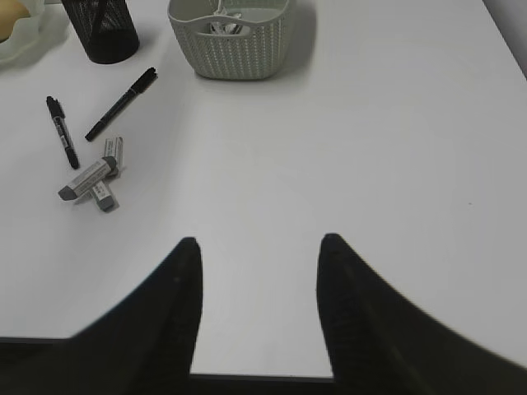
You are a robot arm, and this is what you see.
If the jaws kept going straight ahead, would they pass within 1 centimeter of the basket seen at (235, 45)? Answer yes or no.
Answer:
no
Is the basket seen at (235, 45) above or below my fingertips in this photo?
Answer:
above
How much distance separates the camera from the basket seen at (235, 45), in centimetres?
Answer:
48.0 centimeters
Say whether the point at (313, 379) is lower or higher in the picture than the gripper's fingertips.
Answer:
lower
